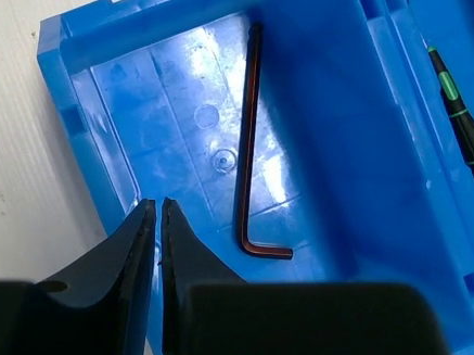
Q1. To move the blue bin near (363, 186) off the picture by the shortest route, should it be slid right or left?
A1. right

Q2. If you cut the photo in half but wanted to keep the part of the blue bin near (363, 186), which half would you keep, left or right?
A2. right

